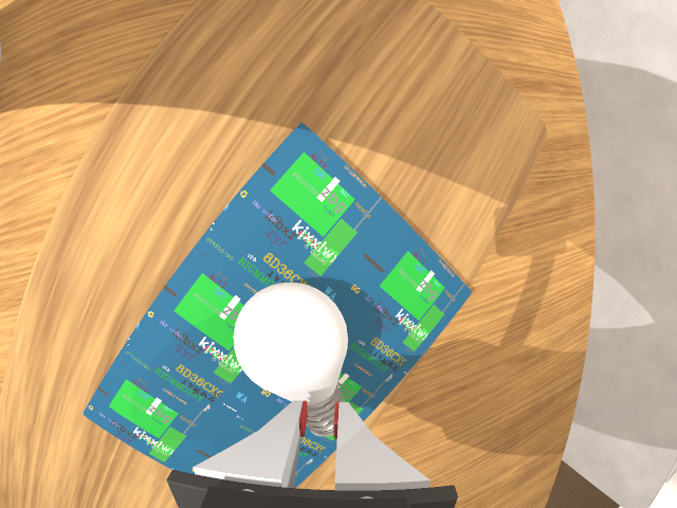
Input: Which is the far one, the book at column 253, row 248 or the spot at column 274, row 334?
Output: The book at column 253, row 248
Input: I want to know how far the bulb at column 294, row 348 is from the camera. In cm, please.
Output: 14.0cm
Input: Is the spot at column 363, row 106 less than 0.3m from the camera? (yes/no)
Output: Yes
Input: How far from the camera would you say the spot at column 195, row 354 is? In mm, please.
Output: 183mm
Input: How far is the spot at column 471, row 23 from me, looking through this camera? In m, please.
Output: 0.213m
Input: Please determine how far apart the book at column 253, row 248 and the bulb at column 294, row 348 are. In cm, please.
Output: 6.7cm
